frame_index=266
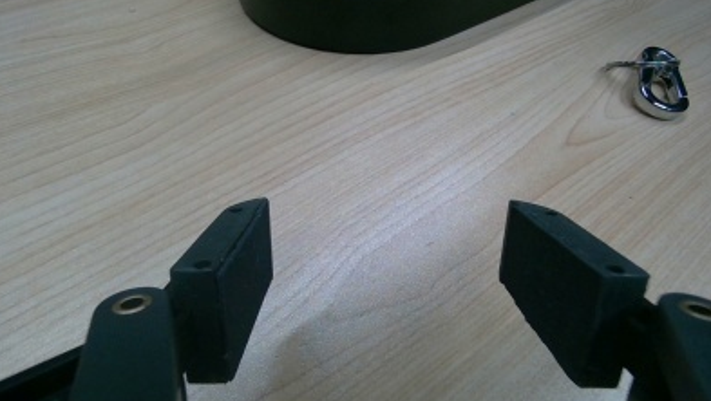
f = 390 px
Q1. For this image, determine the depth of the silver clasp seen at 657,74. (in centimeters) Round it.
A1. 19 centimeters.

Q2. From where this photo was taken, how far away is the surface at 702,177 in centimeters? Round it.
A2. 16 centimeters.

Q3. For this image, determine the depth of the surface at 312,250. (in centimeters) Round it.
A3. 14 centimeters.

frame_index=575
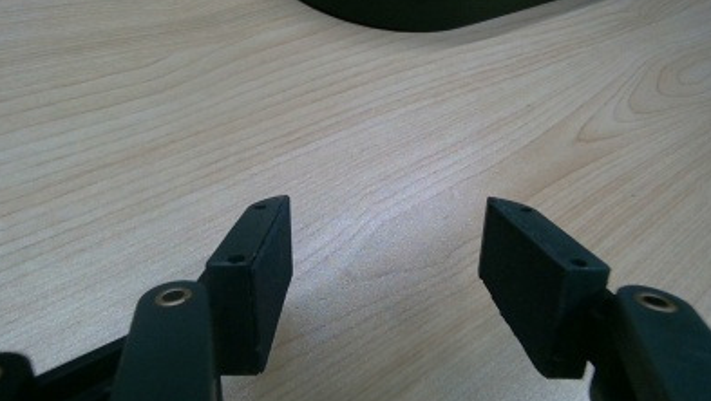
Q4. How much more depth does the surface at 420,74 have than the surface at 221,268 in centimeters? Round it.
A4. 12 centimeters.

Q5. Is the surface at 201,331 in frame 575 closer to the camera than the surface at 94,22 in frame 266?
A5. Yep.

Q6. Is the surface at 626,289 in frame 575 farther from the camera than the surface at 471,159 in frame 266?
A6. Nope.

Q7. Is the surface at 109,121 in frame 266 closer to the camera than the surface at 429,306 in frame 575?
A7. Nope.

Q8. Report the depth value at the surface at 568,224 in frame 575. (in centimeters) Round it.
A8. 15 centimeters.

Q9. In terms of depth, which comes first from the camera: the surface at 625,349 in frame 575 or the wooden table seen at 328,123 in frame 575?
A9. The surface at 625,349 in frame 575.

